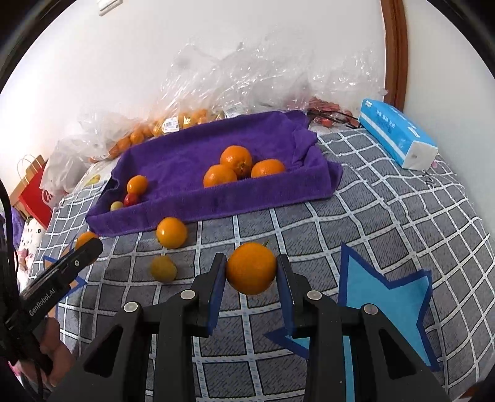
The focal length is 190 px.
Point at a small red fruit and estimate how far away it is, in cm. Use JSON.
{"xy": [131, 198], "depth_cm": 23.4}
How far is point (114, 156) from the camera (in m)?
0.402
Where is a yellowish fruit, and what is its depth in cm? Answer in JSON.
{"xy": [162, 268], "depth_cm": 15.9}
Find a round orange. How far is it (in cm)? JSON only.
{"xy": [251, 265], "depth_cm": 10.4}
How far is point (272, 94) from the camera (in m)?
0.337
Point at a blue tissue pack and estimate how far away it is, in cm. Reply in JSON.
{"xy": [377, 121], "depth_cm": 25.9}
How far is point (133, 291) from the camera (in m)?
0.159
